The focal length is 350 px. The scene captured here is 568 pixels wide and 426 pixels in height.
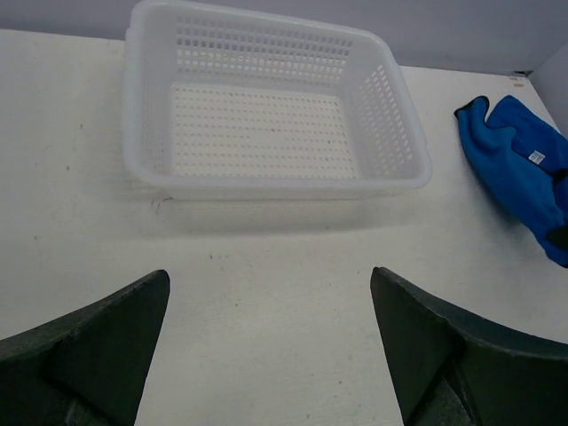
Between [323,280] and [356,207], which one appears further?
[356,207]

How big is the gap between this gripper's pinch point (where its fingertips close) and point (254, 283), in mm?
267

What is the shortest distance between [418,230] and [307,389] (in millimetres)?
272

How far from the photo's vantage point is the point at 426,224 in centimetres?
51.4

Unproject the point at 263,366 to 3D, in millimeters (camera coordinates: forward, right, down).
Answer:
(371, -29, 162)

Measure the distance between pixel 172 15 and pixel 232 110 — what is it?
0.137 metres

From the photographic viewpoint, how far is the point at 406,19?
1.934 ft

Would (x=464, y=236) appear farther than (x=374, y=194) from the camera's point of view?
Yes

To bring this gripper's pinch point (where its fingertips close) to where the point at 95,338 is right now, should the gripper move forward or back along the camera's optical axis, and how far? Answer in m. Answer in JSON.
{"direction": "back", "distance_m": 0.059}

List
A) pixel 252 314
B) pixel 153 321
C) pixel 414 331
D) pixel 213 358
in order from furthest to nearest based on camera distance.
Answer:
pixel 252 314, pixel 213 358, pixel 153 321, pixel 414 331

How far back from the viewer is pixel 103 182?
0.408 metres

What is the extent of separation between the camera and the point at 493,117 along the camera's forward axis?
0.663 meters

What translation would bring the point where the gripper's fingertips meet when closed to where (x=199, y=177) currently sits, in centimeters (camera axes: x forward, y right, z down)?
(18.2, -7.8, -6.1)

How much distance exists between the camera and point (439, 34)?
2.085ft

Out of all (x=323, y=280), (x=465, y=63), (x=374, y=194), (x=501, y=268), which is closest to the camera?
(x=323, y=280)

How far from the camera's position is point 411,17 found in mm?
587

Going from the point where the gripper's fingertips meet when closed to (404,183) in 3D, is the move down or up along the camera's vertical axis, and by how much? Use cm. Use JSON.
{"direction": "up", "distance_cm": 6.2}

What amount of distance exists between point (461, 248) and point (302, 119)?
30.7cm

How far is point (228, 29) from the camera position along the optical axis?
451 millimetres

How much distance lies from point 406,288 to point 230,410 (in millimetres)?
304

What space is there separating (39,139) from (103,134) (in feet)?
0.227

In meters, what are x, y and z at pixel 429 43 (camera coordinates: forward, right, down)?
(0.652, 0.267, -0.329)

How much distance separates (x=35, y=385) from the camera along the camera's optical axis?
0.223ft

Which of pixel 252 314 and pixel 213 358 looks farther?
pixel 252 314

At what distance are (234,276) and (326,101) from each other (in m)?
0.323

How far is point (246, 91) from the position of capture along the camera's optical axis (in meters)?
0.521

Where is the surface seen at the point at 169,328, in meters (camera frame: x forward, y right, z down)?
(0.362, -0.126, 0.119)
